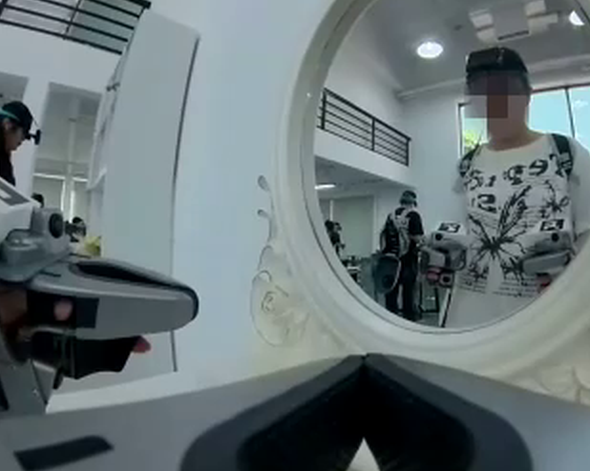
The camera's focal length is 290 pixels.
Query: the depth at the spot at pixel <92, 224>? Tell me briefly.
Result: About 54.3 inches from the camera.
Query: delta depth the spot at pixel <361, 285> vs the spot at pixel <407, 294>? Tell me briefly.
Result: Looks like 2.1 inches.
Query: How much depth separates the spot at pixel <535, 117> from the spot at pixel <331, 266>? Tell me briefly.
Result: About 8.3 inches.
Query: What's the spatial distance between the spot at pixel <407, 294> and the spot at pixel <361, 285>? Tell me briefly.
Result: About 2.8 inches, straight-line.
